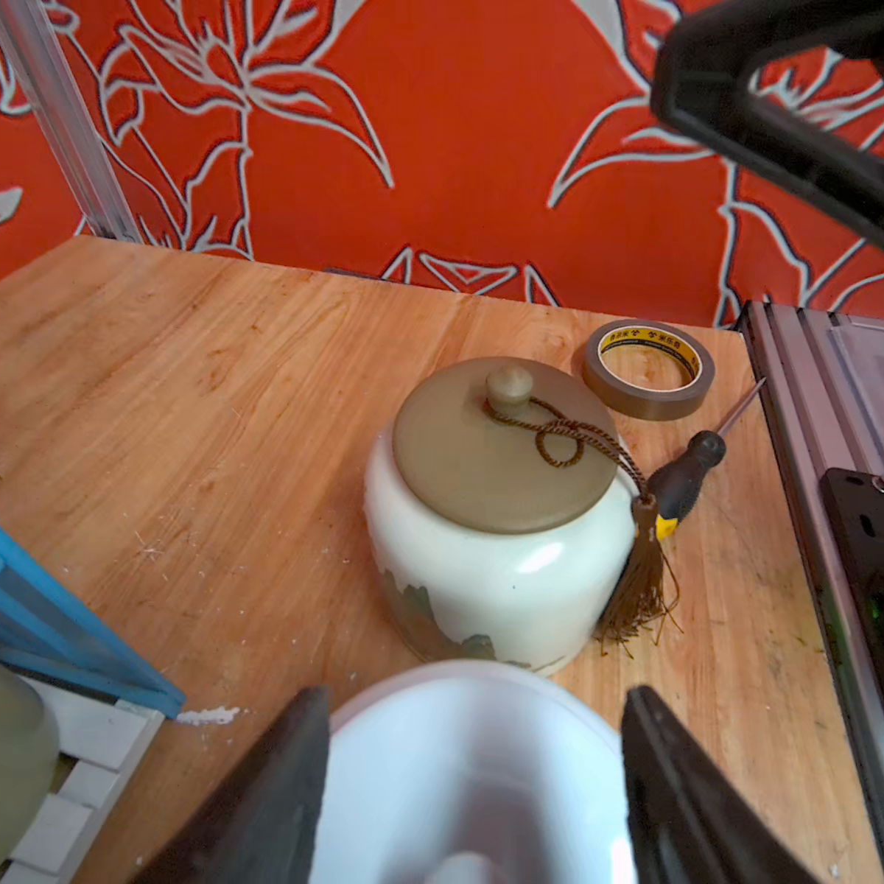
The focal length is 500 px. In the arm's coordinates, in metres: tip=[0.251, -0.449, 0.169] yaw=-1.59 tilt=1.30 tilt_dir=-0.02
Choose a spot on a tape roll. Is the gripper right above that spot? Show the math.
Tape roll: pixel (644, 403)
Where the gripper would land: (467, 755)
Error right in the image ≈ 0.133 m
Error up in the image ≈ 0.247 m
Image right, in the arm's axes = (cos(yaw), sin(yaw)) = (cos(-1.59), sin(-1.59)) = (-0.019, -1.000)
Image up, in the arm's axes = (-sin(yaw), cos(yaw)) = (1.000, -0.019)
Move = error right × image right + error up × image up = 0.133 × (-0.019, -1.000) + 0.247 × (1.000, -0.019) = (0.244, -0.138) m
Target = tip + move = (0.251, -0.449) + (0.244, -0.138) = (0.495, -0.587) m
Length of the move = √(0.244² + (-0.138)²) = 0.280 m
Lined up (within 0.02 m)? 0.280 ≥ 0.02, so no
